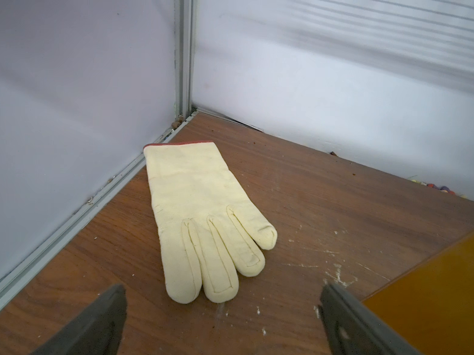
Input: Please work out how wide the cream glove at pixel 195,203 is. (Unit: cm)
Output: approx. 13.6 cm
